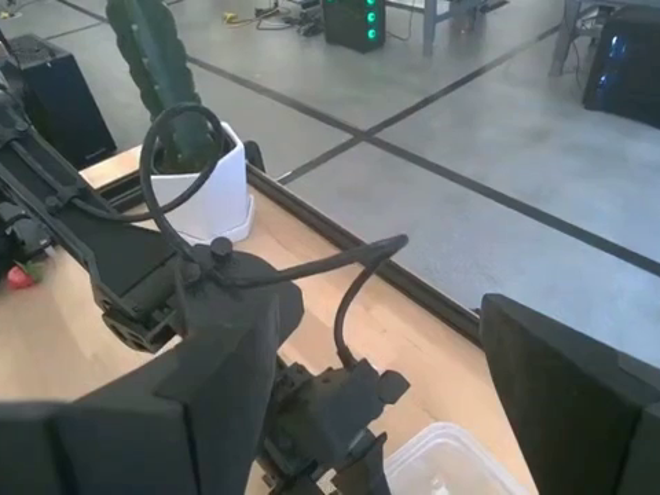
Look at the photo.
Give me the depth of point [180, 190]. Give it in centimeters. 57.2 centimeters
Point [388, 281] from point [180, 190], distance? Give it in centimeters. 28.9 centimeters
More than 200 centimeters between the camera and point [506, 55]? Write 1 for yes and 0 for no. 1
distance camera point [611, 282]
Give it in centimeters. 156.9 centimeters
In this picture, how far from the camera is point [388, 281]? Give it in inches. 22.4 inches
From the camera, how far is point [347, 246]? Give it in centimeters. 61.5 centimeters
